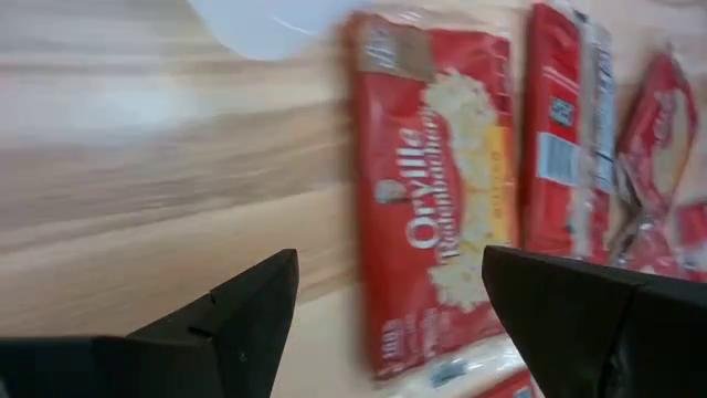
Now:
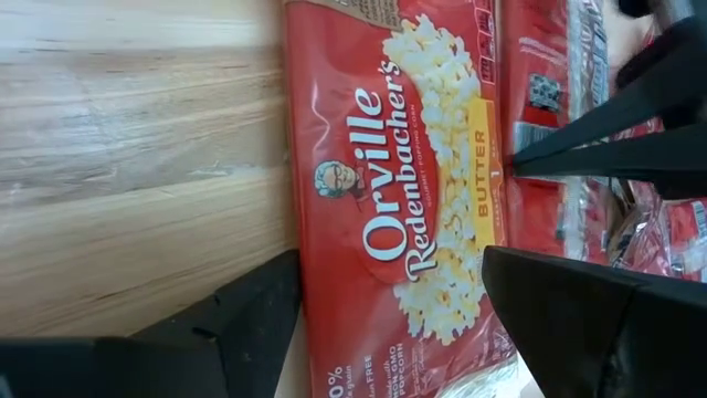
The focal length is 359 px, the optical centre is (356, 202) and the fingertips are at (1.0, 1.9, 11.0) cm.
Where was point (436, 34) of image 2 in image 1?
[462, 81]
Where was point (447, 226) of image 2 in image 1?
[469, 224]
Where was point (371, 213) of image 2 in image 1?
[413, 215]
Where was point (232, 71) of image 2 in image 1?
[315, 119]
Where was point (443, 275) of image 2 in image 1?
[465, 261]
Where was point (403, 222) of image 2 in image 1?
[436, 222]
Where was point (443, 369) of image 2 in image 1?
[465, 331]
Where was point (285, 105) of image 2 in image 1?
[354, 141]
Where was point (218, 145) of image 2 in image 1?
[303, 170]
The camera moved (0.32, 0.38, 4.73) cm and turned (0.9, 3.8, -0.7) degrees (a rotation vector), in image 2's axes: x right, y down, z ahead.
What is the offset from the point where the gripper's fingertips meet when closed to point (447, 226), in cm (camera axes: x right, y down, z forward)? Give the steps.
Match in image 1: (469, 224)
Lens distortion: small
Without the rotation = (469, 224) rotated by (-0.9, -3.8, 0.7) degrees = (443, 230)
Parallax in x = 443 − 447 = -4 px, too small to triangulate
Estimated depth ≈ 13.7 cm
Right of the camera = (x − centre x) × depth / focal length = (447 − 356) × 13.7 / 359 = 3.5 cm
Down from the camera = (y − centre y) × depth / focal length = (226 − 202) × 13.7 / 359 = 0.9 cm
From the fingertips = (right, down, depth) − fingertips = (3.5, 0.9, 13.7) − (1.0, 1.9, 11.0) = (2.5, -1.0, 2.7) cm
Would the fingertips close on that exact spot? no
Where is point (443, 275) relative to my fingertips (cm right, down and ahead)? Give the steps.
Match in image 1: (465, 261)
Lens distortion: small
Without the rotation = (465, 261) rotated by (-0.9, -3.8, 0.7) degrees = (439, 267)
Parallax in y = 267 − 275 = -8 px, too small to triangulate
Estimated depth ≈ 13.4 cm
Right of the camera = (x − centre x) × depth / focal length = (443 − 356) × 13.4 / 359 = 3.2 cm
Down from the camera = (y − centre y) × depth / focal length = (275 − 202) × 13.4 / 359 = 2.7 cm
From the fingertips = (right, down, depth) − fingertips = (3.2, 2.7, 13.4) − (1.0, 1.9, 11.0) = (2.2, 0.8, 2.4) cm
Would the fingertips close on that exact spot? no
